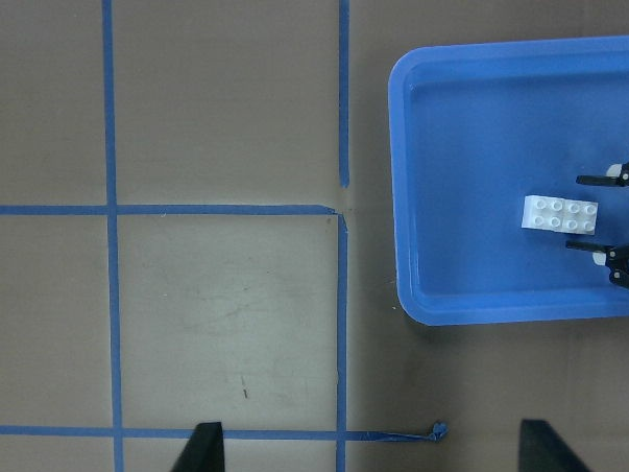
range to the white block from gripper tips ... 38 centimetres.
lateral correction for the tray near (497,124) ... Right.
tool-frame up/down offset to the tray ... 15 centimetres up.
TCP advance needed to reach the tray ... 34 centimetres.
